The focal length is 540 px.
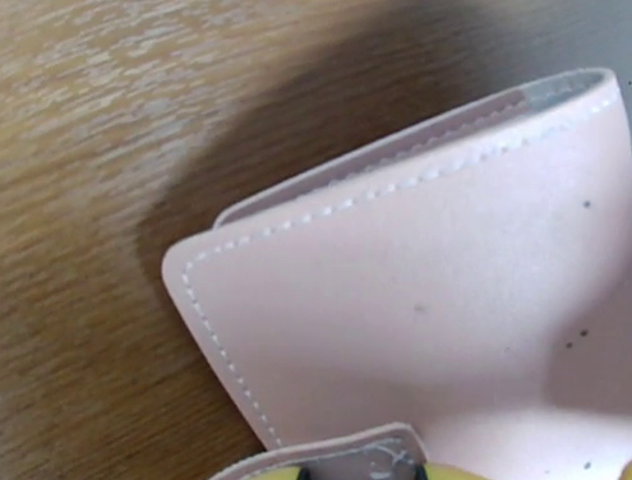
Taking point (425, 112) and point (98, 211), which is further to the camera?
point (425, 112)

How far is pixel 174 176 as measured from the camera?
3.20 inches

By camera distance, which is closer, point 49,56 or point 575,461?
point 49,56

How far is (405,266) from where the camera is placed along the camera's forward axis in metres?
0.08

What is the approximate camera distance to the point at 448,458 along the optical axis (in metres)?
0.09

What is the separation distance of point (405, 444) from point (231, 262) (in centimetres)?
4.1

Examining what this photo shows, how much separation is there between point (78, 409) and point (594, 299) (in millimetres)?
87

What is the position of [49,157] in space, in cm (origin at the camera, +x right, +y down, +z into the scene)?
(-4.0, -1.2, 7.2)

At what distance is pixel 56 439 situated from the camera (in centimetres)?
7.6

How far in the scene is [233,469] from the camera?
0.09 m

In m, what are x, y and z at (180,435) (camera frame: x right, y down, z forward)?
(-0.024, 0.033, 0.086)

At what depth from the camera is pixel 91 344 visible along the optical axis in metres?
0.08

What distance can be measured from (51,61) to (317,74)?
0.147 ft

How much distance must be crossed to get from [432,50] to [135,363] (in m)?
0.08

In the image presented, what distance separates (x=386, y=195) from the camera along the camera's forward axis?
0.07m

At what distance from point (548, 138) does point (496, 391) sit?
0.139ft

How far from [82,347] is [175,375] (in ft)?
0.05

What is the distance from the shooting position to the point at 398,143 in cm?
9.1

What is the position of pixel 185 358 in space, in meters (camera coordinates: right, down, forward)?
(-0.022, 0.019, 0.085)

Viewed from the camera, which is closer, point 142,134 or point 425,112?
point 142,134

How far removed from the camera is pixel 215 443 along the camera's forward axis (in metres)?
0.09
